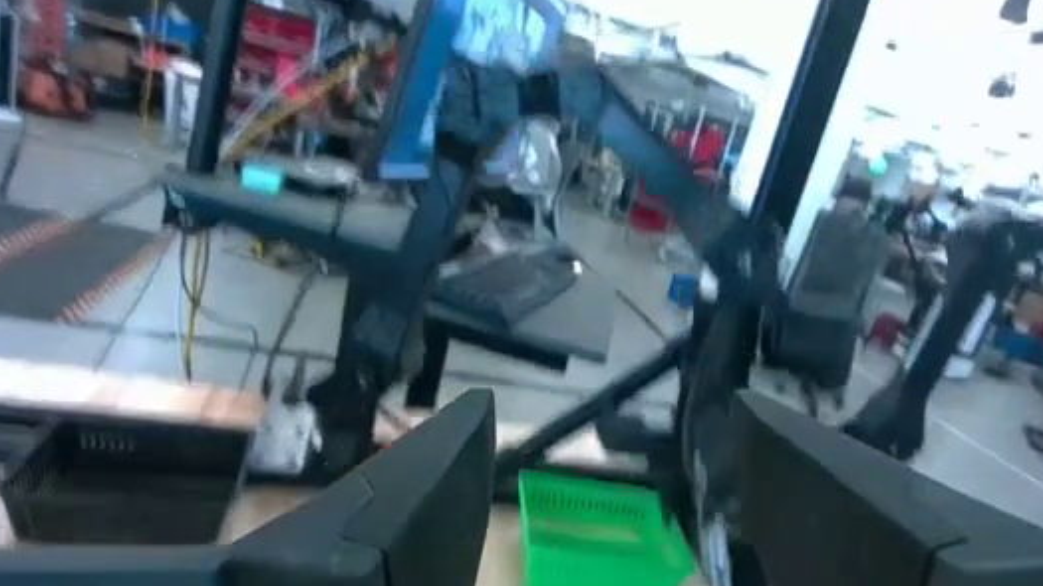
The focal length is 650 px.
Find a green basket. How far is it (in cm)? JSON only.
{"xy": [614, 577], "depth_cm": 55.2}
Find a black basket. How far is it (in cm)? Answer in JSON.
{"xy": [134, 483], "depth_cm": 54.4}
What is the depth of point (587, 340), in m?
1.044
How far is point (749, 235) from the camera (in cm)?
51.9
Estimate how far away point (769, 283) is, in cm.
52.5
